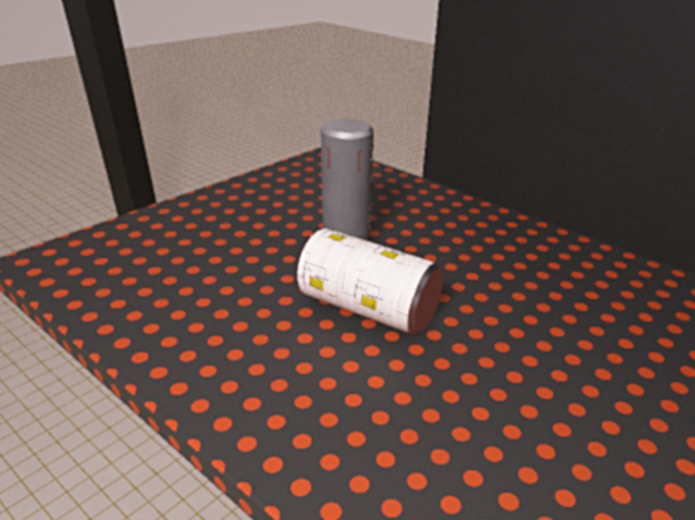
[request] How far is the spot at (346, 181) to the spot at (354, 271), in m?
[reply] 0.124m
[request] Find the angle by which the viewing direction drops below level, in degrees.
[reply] 31 degrees
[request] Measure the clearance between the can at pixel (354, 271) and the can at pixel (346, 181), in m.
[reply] 0.042m
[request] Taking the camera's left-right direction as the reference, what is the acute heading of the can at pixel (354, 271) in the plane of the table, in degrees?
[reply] 32 degrees
